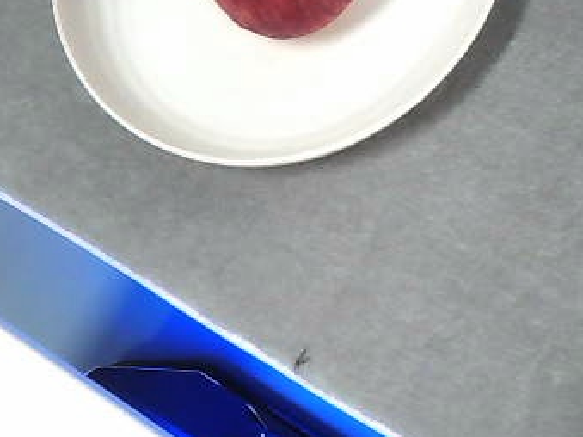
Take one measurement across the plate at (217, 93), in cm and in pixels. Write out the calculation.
Real size ≈ 18.5 cm
Edges: (62, 44), (470, 44)
Size in pixels = 470 - 62 = 408 px
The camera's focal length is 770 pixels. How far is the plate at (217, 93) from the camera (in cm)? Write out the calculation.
Depth = focal length · real size / size in pixels = 770 · 18.5 / 408 = 34.9 cm
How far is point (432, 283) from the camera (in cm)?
32.6
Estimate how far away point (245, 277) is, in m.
0.344
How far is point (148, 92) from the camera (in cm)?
36.0
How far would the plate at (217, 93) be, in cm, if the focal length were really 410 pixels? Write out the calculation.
Depth = focal length · real size / size in pixels = 410 · 18.5 / 408 = 18.6 cm
